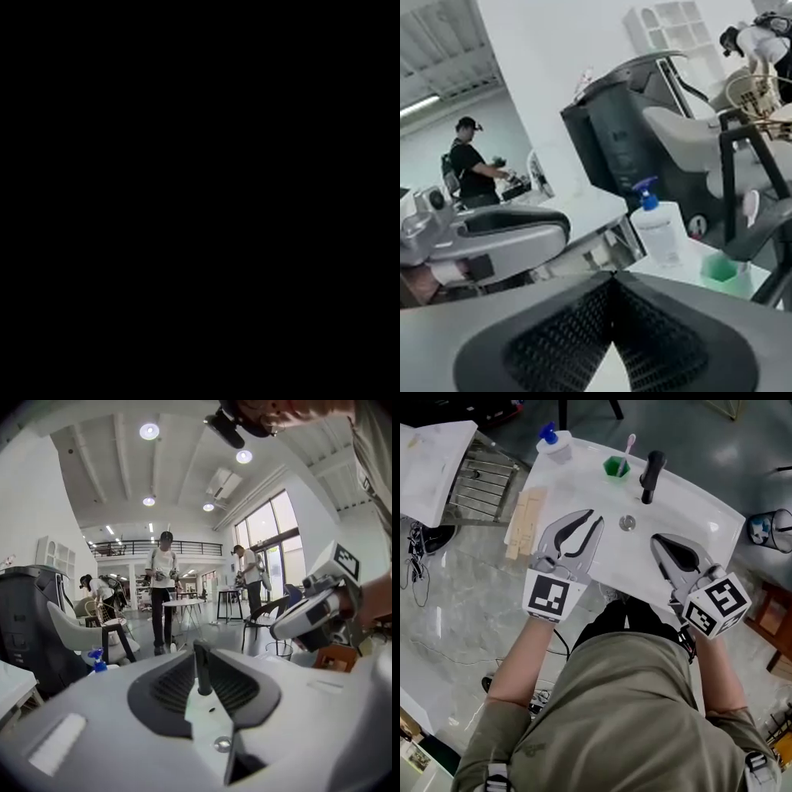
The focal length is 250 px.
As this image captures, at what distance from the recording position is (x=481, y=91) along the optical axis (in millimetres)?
3937

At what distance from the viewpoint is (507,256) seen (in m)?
0.173

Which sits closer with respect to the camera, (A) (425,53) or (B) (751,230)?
(B) (751,230)

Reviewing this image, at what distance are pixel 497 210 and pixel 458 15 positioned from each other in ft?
10.222

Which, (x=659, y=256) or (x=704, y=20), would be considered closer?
(x=659, y=256)

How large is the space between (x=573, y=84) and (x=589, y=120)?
2.689 feet

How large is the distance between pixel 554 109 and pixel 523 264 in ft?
5.008

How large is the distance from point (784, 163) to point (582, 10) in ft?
8.281

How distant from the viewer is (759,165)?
79.9 cm

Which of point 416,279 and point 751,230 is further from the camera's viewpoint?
point 751,230

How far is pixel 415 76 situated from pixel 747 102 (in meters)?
3.976

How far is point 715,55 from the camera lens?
2580 millimetres

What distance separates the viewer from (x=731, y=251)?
186 millimetres

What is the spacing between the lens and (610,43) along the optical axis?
2346 mm

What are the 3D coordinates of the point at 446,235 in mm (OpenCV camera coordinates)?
(-126, 36, 199)

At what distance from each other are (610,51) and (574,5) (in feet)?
2.120

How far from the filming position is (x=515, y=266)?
0.173 m

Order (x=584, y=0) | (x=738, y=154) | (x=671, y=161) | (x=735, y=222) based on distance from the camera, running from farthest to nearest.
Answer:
(x=584, y=0)
(x=671, y=161)
(x=738, y=154)
(x=735, y=222)

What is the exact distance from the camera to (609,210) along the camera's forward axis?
37.55 inches

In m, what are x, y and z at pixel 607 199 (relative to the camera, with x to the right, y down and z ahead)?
(0.049, 0.015, 1.073)

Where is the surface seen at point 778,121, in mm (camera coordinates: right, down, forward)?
(937, -353, 1048)

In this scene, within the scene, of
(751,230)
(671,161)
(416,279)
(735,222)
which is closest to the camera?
(416,279)

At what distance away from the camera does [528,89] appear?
151.0cm
